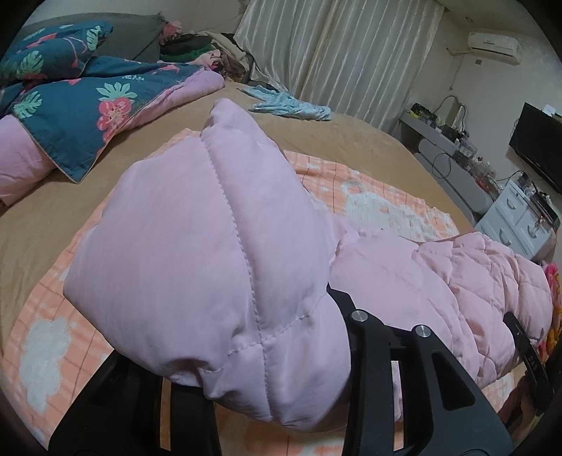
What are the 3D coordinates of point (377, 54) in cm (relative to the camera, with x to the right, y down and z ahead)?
(114.1, -198.9, 176.8)

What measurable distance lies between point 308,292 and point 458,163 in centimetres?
242.0

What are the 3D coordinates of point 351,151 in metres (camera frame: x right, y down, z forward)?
(0.283, -0.288, 0.797)

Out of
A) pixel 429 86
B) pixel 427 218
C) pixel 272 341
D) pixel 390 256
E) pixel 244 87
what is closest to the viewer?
pixel 272 341

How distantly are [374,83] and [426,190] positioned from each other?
6.755ft

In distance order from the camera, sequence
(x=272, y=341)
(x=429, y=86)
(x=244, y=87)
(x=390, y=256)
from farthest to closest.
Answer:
1. (x=429, y=86)
2. (x=244, y=87)
3. (x=390, y=256)
4. (x=272, y=341)

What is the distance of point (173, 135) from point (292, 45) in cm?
220.6

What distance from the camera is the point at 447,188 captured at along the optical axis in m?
1.437

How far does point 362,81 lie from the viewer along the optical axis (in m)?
2.050

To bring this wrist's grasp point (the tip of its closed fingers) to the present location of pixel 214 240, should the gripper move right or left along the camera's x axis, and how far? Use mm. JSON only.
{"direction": "left", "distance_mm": 18}

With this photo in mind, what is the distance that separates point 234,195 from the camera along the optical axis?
0.063 m

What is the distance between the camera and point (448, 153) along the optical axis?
1.630m

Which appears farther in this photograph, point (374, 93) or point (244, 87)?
point (374, 93)

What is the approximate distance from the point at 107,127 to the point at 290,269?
584mm

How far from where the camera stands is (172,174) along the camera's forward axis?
0.212 feet

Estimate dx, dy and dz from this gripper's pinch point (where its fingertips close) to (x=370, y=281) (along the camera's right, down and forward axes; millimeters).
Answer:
(87, 21, 59)

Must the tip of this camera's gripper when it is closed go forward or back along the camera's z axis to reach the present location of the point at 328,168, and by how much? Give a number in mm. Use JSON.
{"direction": "forward", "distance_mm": 459}

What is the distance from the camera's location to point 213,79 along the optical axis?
1018 mm

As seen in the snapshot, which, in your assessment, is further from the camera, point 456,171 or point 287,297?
point 456,171

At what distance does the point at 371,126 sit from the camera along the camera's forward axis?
140.4 centimetres

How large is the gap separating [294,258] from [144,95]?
27.83 inches

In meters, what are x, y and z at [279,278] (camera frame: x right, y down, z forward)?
(0.000, 0.016, 0.060)

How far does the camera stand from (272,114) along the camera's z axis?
2.938 ft

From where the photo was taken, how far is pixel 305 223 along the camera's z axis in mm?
74

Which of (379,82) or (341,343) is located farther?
(379,82)

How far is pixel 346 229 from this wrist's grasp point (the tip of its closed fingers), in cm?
14.3

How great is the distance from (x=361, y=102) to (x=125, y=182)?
283.4 centimetres
